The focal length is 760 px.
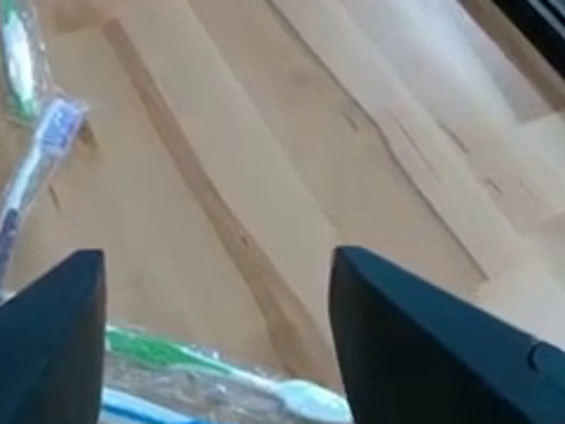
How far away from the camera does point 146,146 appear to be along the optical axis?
1.262 feet

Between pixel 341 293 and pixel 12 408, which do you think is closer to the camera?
pixel 12 408

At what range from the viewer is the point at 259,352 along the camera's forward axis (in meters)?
0.344

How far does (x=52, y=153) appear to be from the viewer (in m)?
0.366

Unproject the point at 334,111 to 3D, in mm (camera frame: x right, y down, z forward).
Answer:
(27, -56, 424)

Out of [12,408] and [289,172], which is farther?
[289,172]

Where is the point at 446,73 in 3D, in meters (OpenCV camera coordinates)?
(0.093, -0.081, 0.456)

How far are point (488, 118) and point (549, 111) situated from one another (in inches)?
1.54

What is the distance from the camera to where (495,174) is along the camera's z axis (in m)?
0.425

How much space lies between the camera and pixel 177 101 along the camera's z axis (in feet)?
1.323

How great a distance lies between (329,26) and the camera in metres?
0.457

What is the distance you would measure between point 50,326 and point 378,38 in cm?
40.7

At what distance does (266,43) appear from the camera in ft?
1.438

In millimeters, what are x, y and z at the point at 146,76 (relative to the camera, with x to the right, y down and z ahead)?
(-74, -74, 407)

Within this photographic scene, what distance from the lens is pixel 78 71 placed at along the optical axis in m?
0.399

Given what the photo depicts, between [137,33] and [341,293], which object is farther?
[137,33]

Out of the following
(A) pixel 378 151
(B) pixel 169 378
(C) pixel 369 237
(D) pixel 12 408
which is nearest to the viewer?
(D) pixel 12 408

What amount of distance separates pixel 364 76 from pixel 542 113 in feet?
0.338

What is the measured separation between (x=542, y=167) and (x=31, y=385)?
40.4 cm

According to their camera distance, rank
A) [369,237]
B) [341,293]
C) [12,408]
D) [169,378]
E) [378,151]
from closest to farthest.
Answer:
[12,408] → [341,293] → [169,378] → [369,237] → [378,151]

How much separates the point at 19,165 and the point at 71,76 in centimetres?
6.4

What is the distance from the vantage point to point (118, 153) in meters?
0.378
